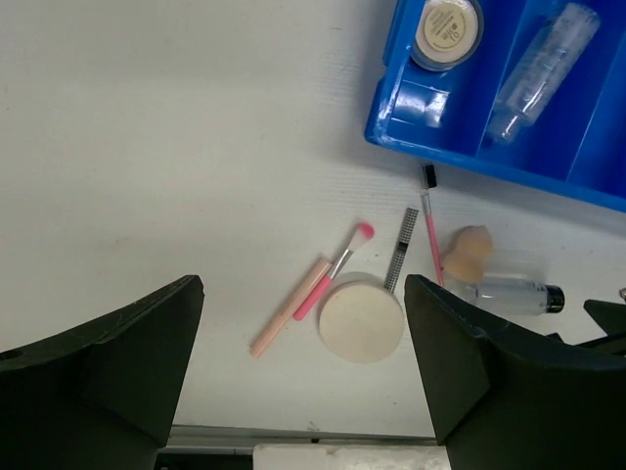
[request] Compared with the spot at pixel (234, 138), is the spot at pixel (368, 453) closer to the camera? Format: JSON
[reply] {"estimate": false}
[request] Along the viewing direction, how far away is the spot at pixel (545, 194) in inches? Format: JSON
[reply] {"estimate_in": 15.1}
[request] What's the length of the vector from the spot at pixel (304, 225) to the spot at pixel (27, 239) in inches? Format: JSON
[reply] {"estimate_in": 10.8}
[request] What's the distance to the spot at pixel (569, 208) from the camera position in inches? Format: JSON
[reply] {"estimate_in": 15.2}
[request] Is the spot at pixel (304, 225) nearer to the point the photo was taken from than the spot at pixel (121, 335)? Format: JSON
[reply] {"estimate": false}
[request] Is the spot at pixel (27, 239) less than 30 in from the camera? Format: JSON
[reply] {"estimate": true}
[request] Checking: how far is the spot at pixel (569, 208) from the spot at pixel (545, 194) in inches? Format: JSON
[reply] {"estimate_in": 1.2}
[request] Distance, the spot at pixel (368, 453) to the spot at pixel (121, 335) in inches? Format: JSON
[reply] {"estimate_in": 17.1}
